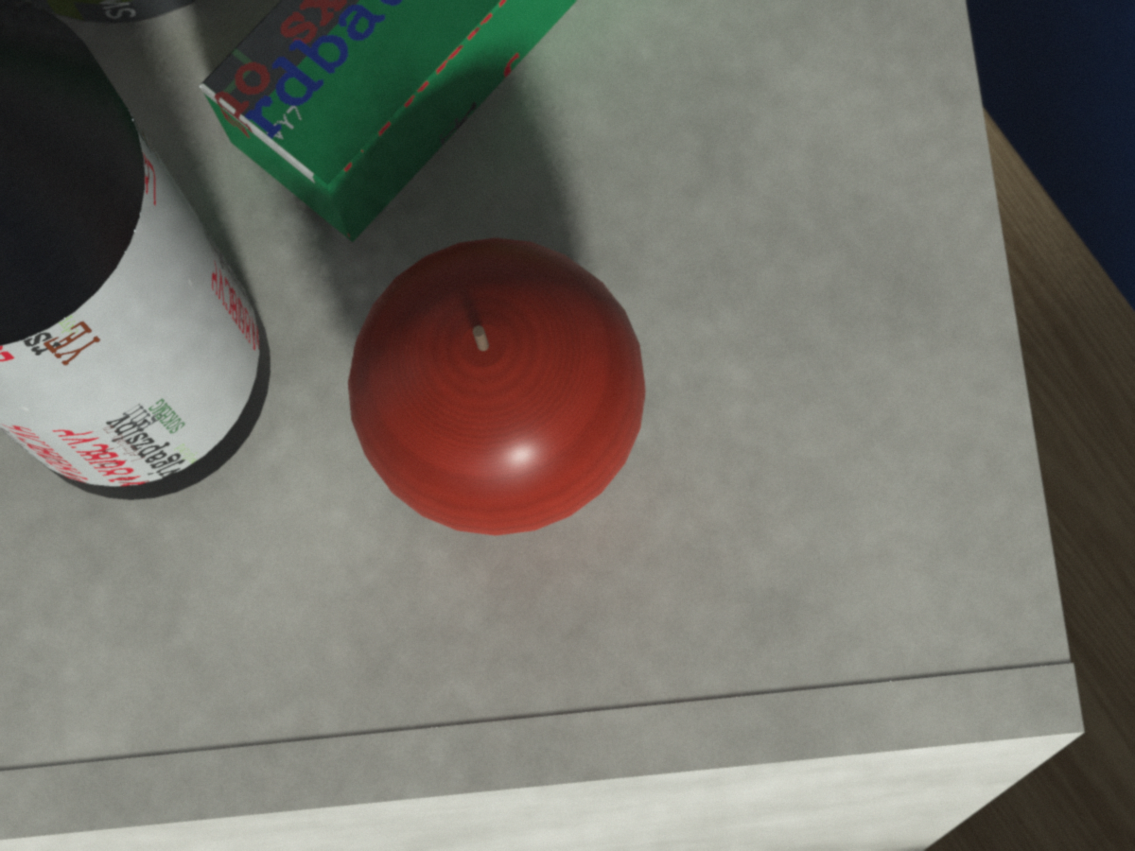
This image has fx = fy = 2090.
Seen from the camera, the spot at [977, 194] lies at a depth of 533 millimetres.
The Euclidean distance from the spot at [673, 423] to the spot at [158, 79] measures 167 millimetres.
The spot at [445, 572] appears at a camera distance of 515 millimetres.
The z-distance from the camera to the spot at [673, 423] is 522 millimetres.
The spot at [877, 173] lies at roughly 536 millimetres from the camera.
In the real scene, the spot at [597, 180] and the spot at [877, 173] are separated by 72 millimetres, point to point.
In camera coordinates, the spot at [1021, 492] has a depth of 512 millimetres.
